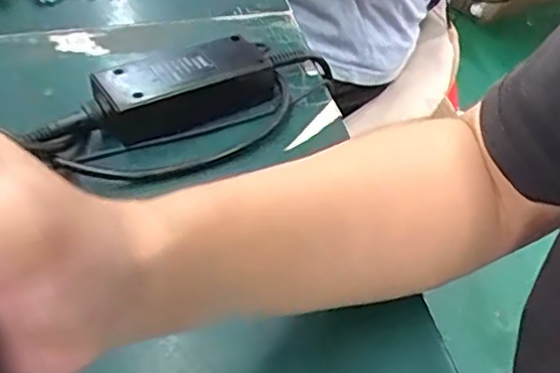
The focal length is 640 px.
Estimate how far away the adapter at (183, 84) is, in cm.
45.2
